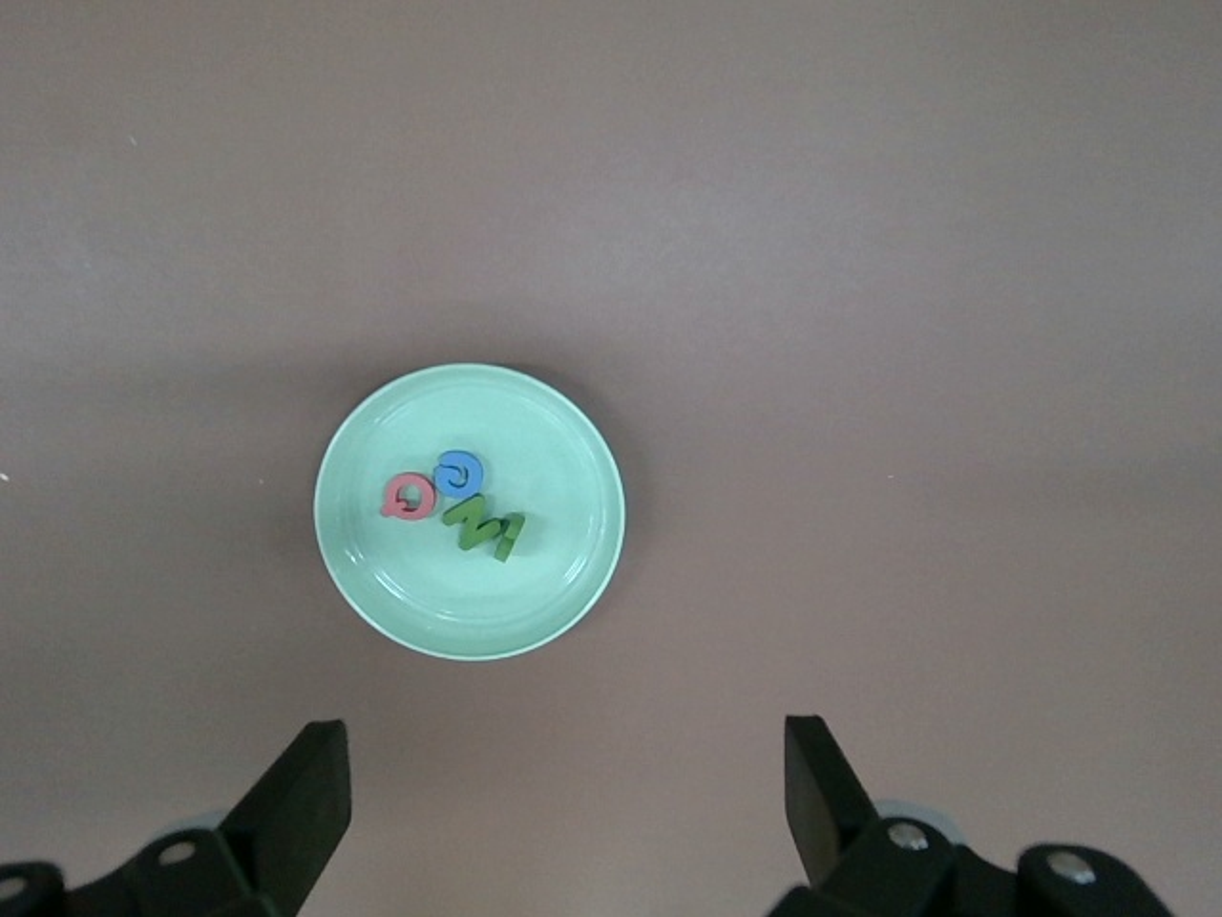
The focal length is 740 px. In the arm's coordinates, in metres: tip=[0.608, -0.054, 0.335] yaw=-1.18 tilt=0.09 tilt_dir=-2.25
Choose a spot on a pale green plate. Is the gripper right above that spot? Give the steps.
Pale green plate: pixel (451, 602)
Where the gripper would land: (573, 456)
Offset right in the image ≈ -0.086 m
Offset up in the image ≈ -0.100 m
Image right, in the arm's axes = (cos(yaw), sin(yaw)) = (cos(-1.18), sin(-1.18)) = (0.381, -0.925)
Image up, in the arm's axes = (-sin(yaw), cos(yaw)) = (0.925, 0.381)
Move = offset right · image right + offset up · image up = -0.086 · (0.381, -0.925) + (-0.100) · (0.925, 0.381) = (-0.125, 0.041) m
New position = tip + move = (0.608, -0.054) + (-0.125, 0.041) = (0.483, -0.013) m
Distance to move = √((-0.125)² + 0.041²) = 0.132 m
Lined up (within 0.02 m)? 0.132 ≥ 0.02, so no
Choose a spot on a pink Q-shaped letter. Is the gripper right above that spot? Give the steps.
Pink Q-shaped letter: pixel (396, 507)
Where the gripper would land: (573, 456)
Offset right in the image ≈ -0.117 m
Offset up in the image ≈ -0.031 m
Image right, in the arm's axes = (cos(yaw), sin(yaw)) = (cos(-1.18), sin(-1.18)) = (0.381, -0.925)
Image up, in the arm's axes = (-sin(yaw), cos(yaw)) = (0.925, 0.381)
Move = offset right · image right + offset up · image up = -0.117 · (0.381, -0.925) + (-0.031) · (0.925, 0.381) = (-0.073, 0.096) m
New position = tip + move = (0.608, -0.054) + (-0.073, 0.096) = (0.535, 0.042) m
Distance to move = √((-0.073)² + 0.096²) = 0.121 m
Lined up (within 0.02 m)? 0.121 ≥ 0.02, so no
